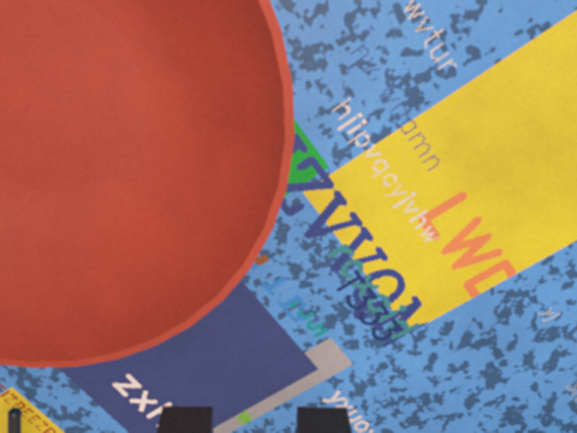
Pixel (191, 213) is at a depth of 22cm.
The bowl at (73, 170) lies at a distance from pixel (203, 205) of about 6cm.
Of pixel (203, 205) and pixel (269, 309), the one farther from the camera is pixel (269, 309).
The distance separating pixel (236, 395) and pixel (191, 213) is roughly 11cm.
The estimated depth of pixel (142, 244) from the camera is 23cm.
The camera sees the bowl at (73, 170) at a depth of 23cm.
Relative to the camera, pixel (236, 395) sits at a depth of 28cm.
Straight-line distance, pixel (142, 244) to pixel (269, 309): 7cm.
